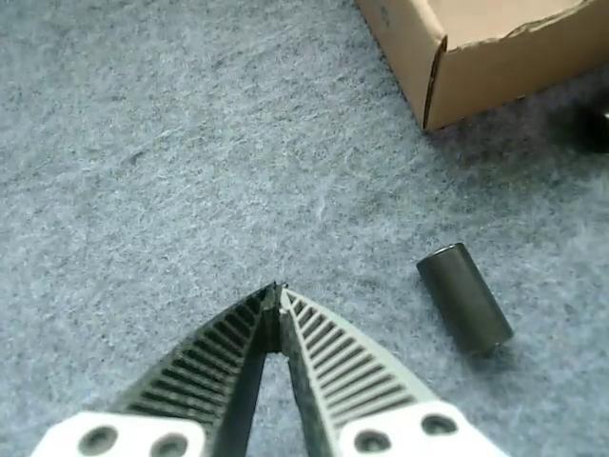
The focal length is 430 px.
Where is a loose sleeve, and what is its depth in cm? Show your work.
Location: (465, 297)
Opposite edges: (435, 252), (491, 349)
Apparent span = √((491 − 435)² + (349 − 252)²) = 112 px
True span ≈ 3.4 cm
Depth = focal length × true span / apparent span = 430 × 3.4 / 112 = 13.1 cm
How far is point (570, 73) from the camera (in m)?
0.16
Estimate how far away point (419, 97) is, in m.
0.15
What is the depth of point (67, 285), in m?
0.18
